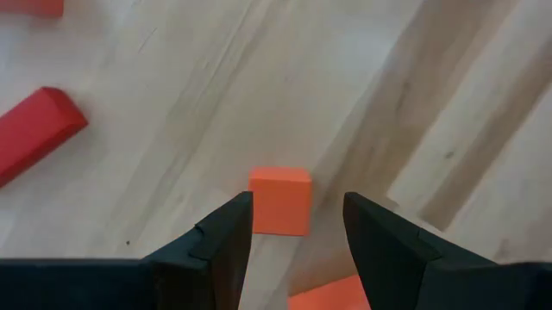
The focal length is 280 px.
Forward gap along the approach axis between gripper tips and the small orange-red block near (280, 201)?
0.8 inches.
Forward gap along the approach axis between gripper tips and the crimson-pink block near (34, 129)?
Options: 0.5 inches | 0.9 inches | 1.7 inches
1.7 inches
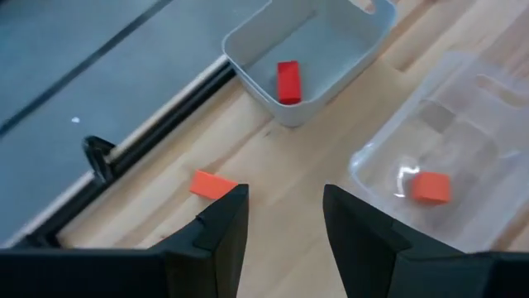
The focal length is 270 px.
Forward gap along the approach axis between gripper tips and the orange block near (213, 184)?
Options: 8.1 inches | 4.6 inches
8.1 inches
